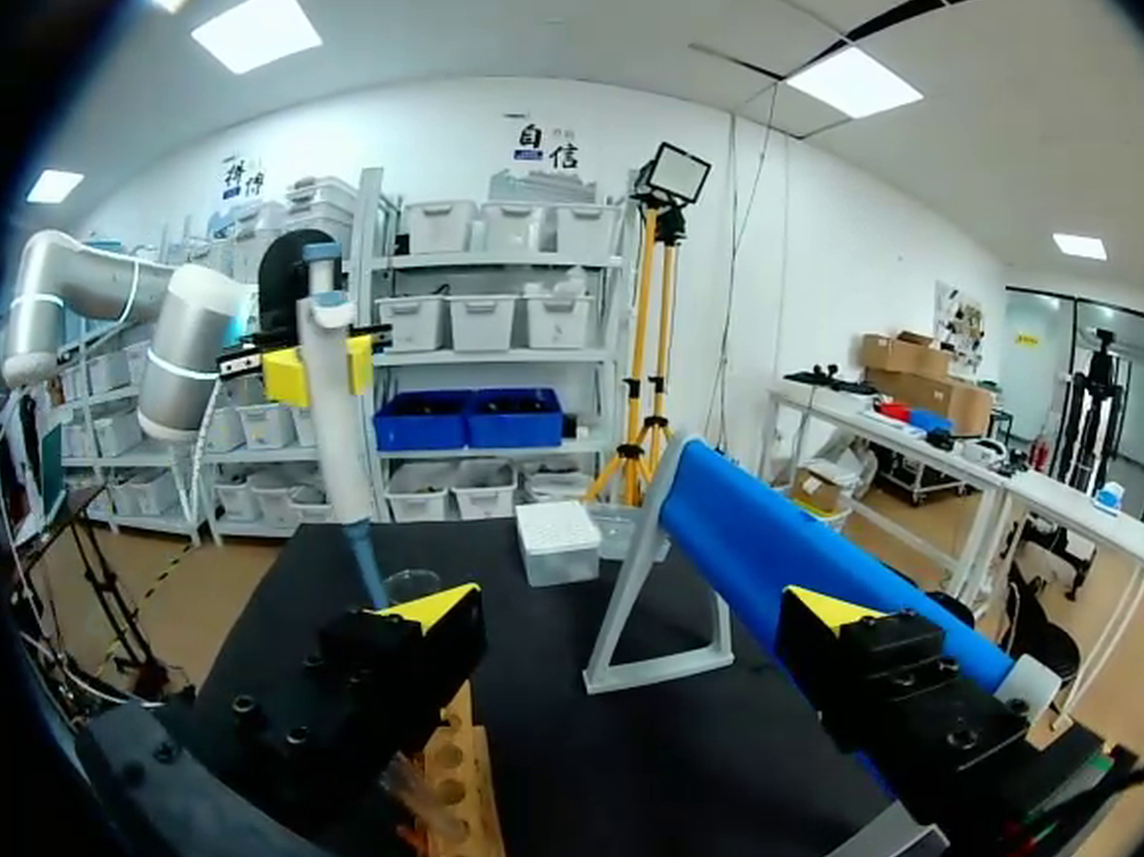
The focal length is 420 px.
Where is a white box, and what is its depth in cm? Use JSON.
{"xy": [558, 536], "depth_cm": 55.1}
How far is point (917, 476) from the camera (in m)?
2.504
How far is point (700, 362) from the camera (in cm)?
256.1
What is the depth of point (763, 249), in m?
2.464
